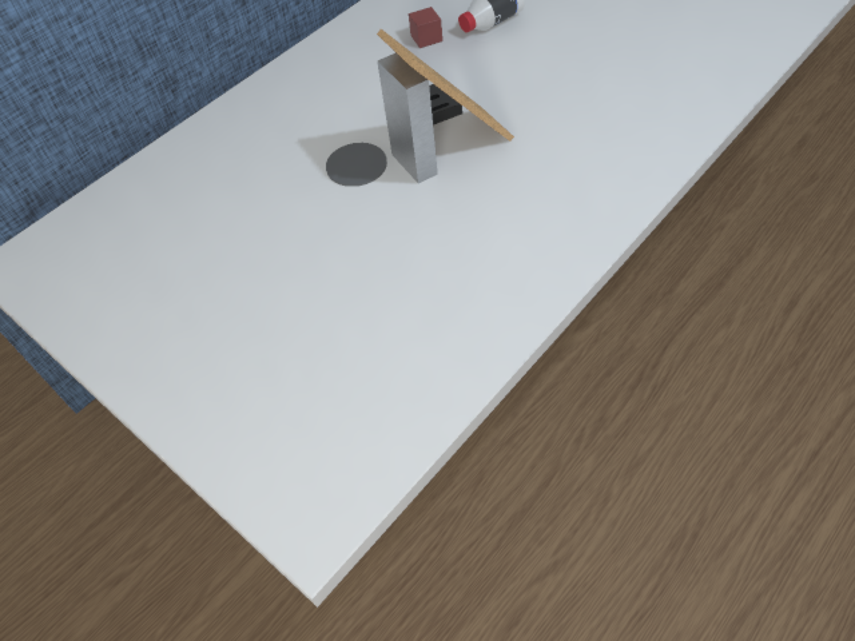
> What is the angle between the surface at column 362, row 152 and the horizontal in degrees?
0
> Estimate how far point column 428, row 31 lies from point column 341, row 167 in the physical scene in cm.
31.4
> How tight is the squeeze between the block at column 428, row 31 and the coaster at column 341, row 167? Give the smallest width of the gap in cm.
24.3
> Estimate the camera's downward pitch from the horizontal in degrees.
53
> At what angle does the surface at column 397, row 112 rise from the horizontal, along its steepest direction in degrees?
90
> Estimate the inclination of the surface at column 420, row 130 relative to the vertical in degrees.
0
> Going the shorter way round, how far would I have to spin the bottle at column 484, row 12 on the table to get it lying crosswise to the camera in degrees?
38
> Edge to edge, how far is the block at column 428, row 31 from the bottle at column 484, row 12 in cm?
3.2
